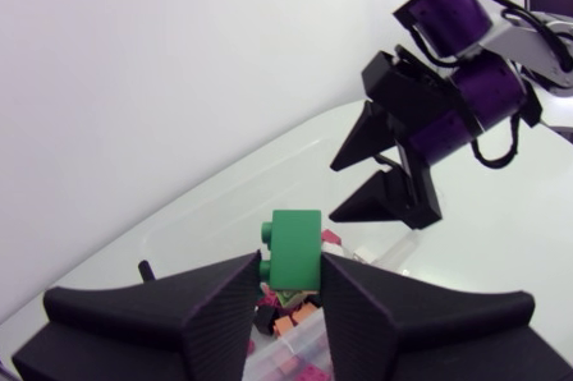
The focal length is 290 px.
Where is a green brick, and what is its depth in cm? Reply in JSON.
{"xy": [290, 233], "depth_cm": 10.2}
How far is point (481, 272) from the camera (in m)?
0.360
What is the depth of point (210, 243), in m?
0.334
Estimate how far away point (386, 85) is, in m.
0.180
